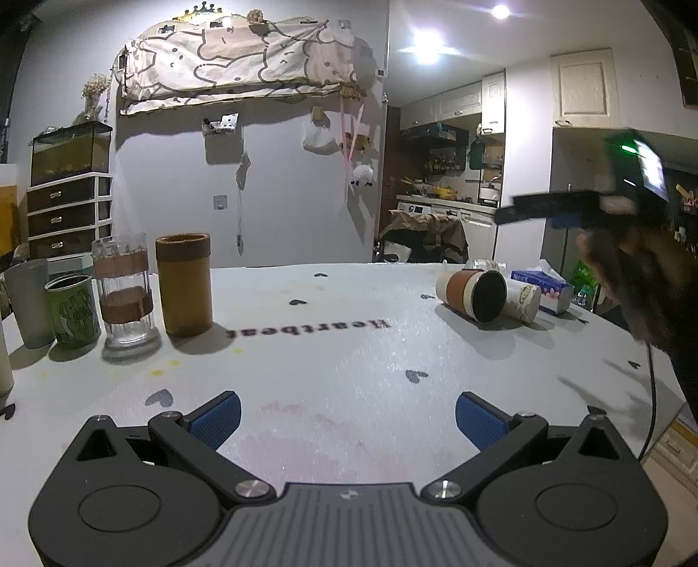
Question: Am I right that the green can at column 73, row 311 is closer to the camera than the point at column 304, row 98, or not? Yes or no?
Answer: yes

Question: Give me the depth of the white patterned paper cup at column 521, row 298.
Answer: 45.8 cm

Question: Can you see whether the tissue box at column 547, row 289 or the tan cylinder cup at column 183, row 284 is farther from the camera?
Answer: the tissue box

Question: So how far away from us is the black lid at column 490, row 296 in this picture?
Answer: 45.3 cm

Question: Do you think the point at column 427, row 81 or the point at column 353, row 156 is closer to the camera?
Answer: the point at column 353, row 156

Question: The point at column 595, row 134 nearer to the lens than the point at column 262, row 469? Yes or no?
Answer: no

Question: Which one is deeper in the image, the point at column 271, row 243 or the point at column 208, row 157?
Answer: the point at column 271, row 243

